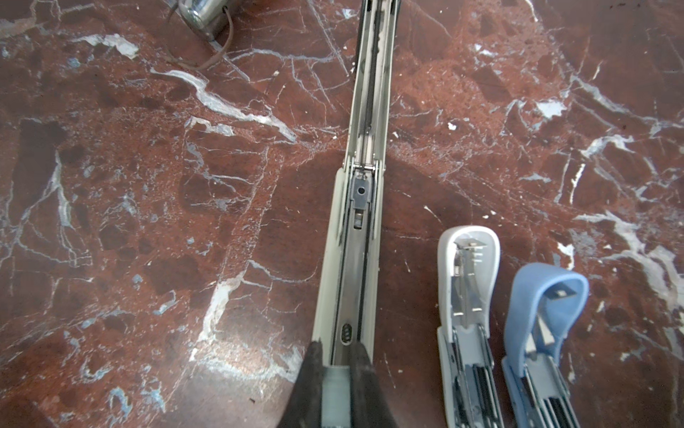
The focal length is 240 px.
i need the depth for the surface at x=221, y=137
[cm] 17.4 centimetres.
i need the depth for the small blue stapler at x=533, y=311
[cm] 10.8 centimetres.
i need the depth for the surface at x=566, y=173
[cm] 17.0 centimetres.
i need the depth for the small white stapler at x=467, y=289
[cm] 12.9 centimetres.
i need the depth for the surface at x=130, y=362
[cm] 14.2 centimetres.
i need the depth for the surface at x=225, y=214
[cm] 16.2 centimetres.
